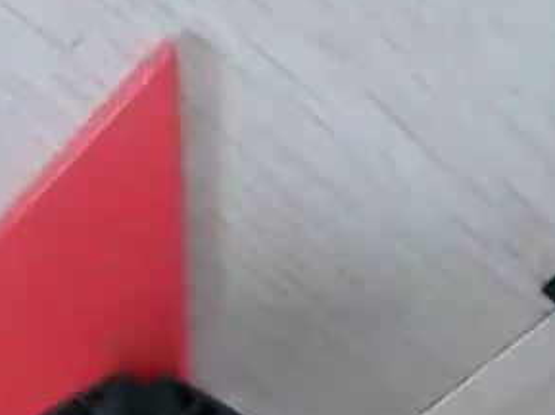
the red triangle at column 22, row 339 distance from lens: 12 cm.
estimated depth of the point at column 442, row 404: 13 cm.
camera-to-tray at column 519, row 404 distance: 13 cm.
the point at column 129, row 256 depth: 12 cm.
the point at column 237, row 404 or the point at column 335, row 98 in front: The point at column 335, row 98.
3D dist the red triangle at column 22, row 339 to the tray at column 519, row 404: 7 cm.
